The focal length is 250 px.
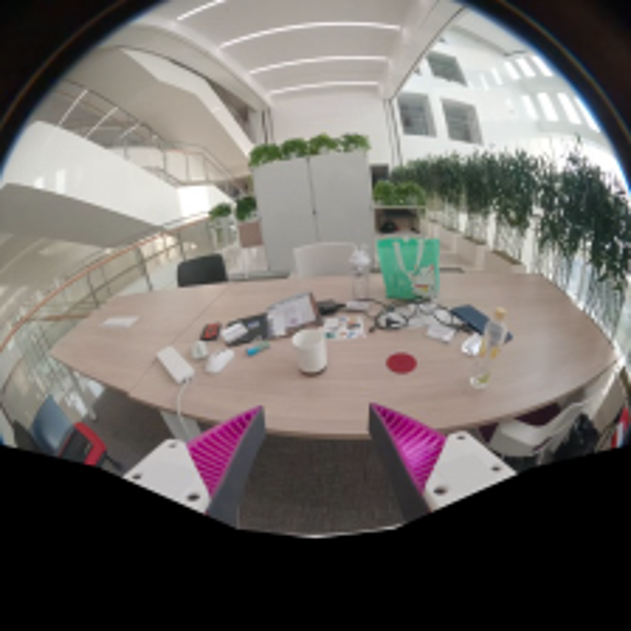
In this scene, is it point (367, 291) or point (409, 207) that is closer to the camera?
point (367, 291)

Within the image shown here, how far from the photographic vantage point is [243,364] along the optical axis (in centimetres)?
75.8

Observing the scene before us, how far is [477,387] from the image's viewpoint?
531mm

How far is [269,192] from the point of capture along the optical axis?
302.1 cm

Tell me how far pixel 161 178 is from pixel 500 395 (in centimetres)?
570.7

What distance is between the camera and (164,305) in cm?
134.7

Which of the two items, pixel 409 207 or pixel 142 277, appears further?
pixel 142 277

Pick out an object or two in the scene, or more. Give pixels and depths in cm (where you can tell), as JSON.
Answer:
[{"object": "green bag", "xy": [409, 266], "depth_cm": 94.7}, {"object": "clear glass-like vessel", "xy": [494, 336]}, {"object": "red disc", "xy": [401, 361], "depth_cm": 68.5}, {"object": "small white cup", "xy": [314, 353], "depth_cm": 64.9}, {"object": "large oval table", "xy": [114, 381], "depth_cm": 70.3}]

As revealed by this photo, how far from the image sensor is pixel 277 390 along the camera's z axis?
648 mm

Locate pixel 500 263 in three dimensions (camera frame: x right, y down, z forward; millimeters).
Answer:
(2402, -666, 2487)

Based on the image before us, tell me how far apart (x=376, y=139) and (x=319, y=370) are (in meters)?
8.479

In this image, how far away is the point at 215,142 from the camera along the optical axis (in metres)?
5.026

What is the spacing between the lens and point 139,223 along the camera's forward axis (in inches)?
131.82

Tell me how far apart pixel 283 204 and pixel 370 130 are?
6.010 meters

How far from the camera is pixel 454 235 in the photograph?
12.114 ft

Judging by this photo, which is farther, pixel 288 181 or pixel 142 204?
pixel 142 204

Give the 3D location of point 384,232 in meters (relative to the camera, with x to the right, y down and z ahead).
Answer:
(0.996, -1.189, 3.346)

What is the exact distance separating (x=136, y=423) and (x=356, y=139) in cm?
407.4
